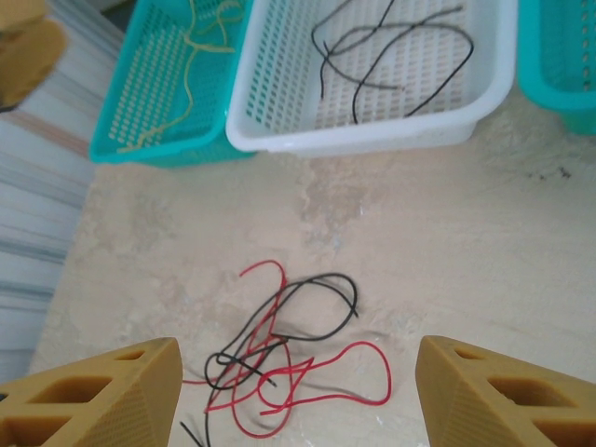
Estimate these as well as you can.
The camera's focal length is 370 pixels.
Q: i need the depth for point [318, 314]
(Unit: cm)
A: Around 38.6cm.
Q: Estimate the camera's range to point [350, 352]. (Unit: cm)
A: I'd estimate 35.7cm.
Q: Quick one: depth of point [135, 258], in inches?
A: 22.3in or so.
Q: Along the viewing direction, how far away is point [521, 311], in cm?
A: Looks like 29.7cm.
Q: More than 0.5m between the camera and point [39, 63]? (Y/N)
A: N
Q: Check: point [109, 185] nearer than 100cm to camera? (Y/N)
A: Y
